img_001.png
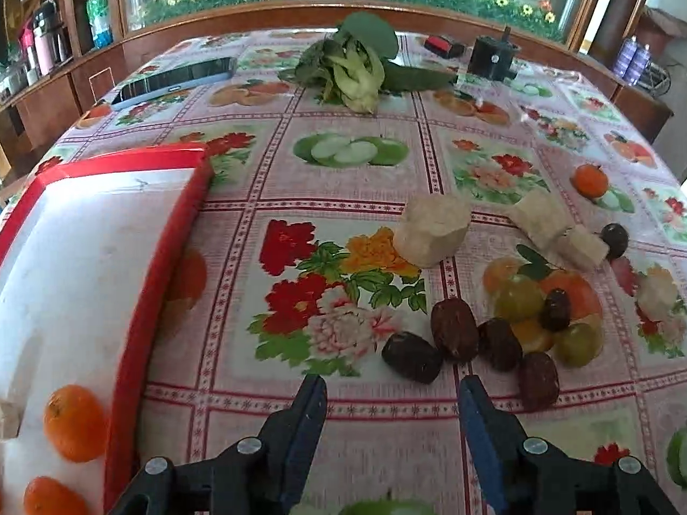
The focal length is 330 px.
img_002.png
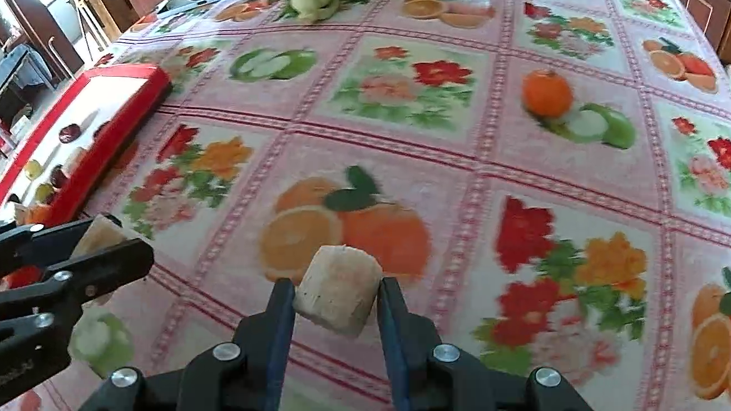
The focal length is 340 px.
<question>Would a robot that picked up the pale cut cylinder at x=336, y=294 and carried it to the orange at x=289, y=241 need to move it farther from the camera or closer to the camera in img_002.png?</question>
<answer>farther</answer>
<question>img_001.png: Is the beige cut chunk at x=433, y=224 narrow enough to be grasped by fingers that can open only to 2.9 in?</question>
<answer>Yes.</answer>
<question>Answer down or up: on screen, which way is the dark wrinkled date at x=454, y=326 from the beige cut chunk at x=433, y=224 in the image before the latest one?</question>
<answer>down</answer>
